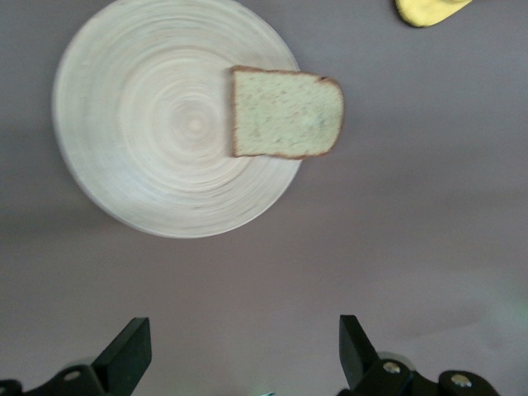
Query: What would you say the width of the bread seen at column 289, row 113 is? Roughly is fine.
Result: Approx. 6 in
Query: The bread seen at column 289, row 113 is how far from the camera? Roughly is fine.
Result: Approx. 16 in
